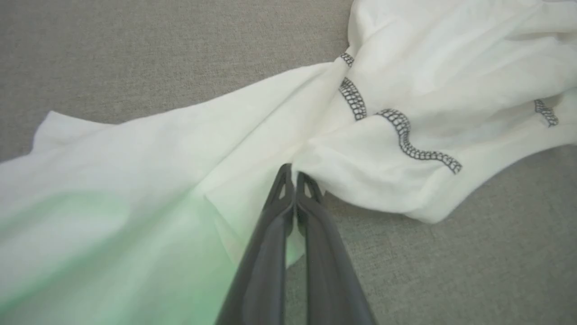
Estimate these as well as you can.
depth reading for the surface at column 444, row 266 - 0.111 m
depth reading for the surface at column 475, row 305 - 0.106 m
depth reading for the surface at column 438, row 95 - 0.117 m
depth reading for the surface at column 42, row 114 - 0.122 m
depth reading for the surface at column 440, row 137 - 0.125 m
depth reading for the surface at column 505, row 271 - 0.114 m
the surface at column 361, row 25 distance from lens - 0.156 m
true distance the surface at column 361, row 25 to the surface at column 440, row 137 - 0.096 m
